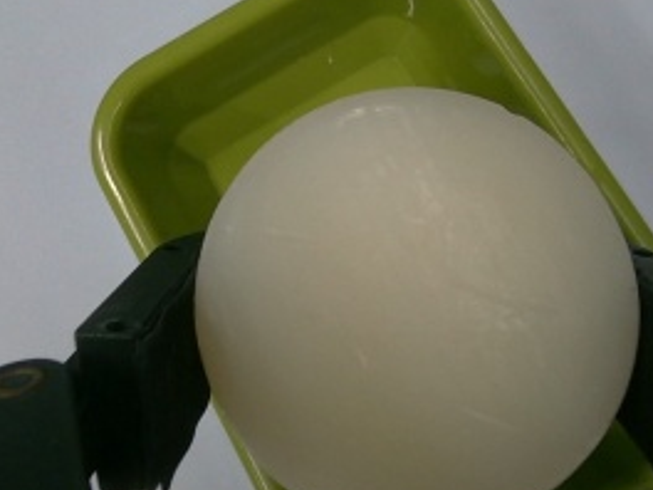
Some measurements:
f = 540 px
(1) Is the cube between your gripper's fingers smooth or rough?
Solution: It isn't a cube; the thing between my fingers is round and looks mostly smooth.
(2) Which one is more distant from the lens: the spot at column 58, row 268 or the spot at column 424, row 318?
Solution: the spot at column 58, row 268
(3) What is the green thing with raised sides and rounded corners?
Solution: It looks like a green plastic tray or shallow container.
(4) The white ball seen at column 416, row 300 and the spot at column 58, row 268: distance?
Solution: approximately 4.8 inches
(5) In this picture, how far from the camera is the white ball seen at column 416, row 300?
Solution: approximately 2.6 inches
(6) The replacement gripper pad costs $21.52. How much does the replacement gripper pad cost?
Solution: It costs $21.52.
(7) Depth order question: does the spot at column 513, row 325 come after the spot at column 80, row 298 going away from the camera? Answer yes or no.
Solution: no
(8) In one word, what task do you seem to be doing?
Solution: Grasping
